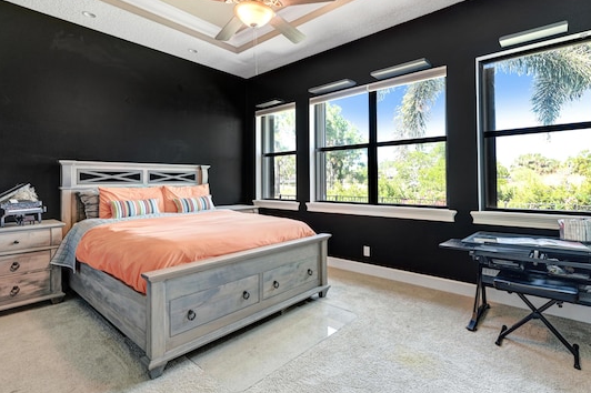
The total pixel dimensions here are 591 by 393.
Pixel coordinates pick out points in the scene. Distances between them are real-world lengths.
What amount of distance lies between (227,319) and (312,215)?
241 cm

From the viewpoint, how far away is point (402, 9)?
319cm

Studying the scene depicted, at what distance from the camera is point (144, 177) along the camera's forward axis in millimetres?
4285

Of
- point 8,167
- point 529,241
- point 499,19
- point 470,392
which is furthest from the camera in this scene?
point 8,167

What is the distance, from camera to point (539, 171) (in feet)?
8.84

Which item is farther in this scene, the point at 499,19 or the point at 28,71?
the point at 28,71

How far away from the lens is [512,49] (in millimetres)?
2719

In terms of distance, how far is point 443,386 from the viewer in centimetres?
172

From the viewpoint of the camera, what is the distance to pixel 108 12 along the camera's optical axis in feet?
11.4

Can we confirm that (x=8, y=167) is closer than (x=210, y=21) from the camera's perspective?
Yes

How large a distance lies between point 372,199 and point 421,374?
2337 millimetres

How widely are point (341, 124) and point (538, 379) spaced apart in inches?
133

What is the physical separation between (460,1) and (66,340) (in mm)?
4570

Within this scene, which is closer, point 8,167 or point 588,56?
point 588,56

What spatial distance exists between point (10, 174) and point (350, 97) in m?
3.93

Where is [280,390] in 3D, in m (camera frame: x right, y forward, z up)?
(-0.08, 1.77, -1.08)

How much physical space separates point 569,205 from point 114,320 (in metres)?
3.80

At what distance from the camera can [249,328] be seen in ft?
8.26

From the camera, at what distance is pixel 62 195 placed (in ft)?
11.8

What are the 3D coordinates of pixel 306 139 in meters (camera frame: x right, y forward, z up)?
(0.17, 4.54, 0.85)

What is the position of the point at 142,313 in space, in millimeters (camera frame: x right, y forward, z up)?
(-954, 2046, -736)

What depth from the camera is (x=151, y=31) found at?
153 inches

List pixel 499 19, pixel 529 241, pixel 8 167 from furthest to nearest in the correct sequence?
pixel 8 167 > pixel 499 19 > pixel 529 241
